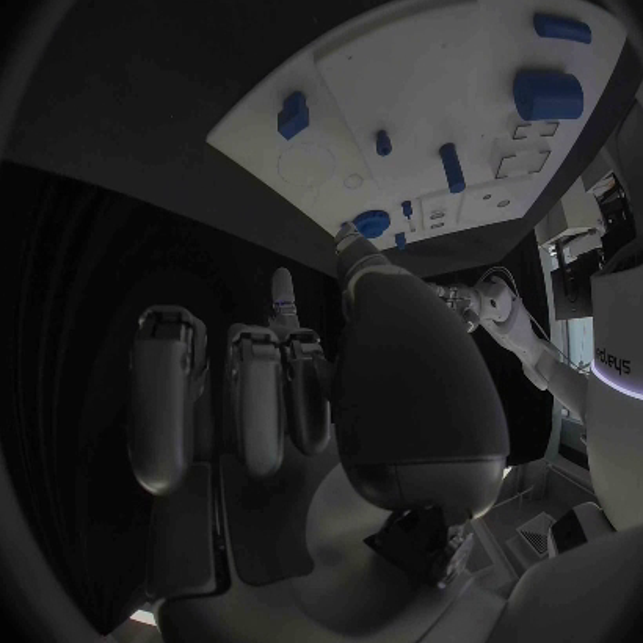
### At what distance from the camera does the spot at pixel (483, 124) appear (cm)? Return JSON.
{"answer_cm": 13.2}

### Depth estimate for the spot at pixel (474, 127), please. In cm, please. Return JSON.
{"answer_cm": 13.8}

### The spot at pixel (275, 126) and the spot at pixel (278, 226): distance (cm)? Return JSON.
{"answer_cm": 18.3}

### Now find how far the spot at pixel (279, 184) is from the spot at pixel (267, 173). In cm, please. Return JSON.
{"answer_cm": 2.2}

